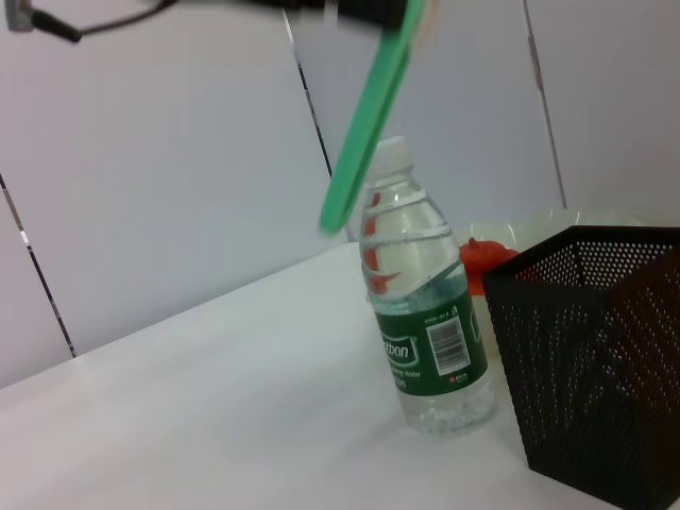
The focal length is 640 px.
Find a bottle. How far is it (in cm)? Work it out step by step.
Location: (414, 271)
Edges: (368, 298), (464, 274)
Apparent size = sqrt((464 - 368)**2 + (298 - 274)**2) = 99 px
Actual size ~ 5.9 cm
Depth = focal length * actual size / apparent size = 640 * 5.9 / 99 = 38.1 cm
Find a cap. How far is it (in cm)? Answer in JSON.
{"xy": [390, 158], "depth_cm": 35.9}
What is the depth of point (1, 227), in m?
0.76
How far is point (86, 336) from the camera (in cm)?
81.7
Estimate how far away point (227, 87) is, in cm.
85.5
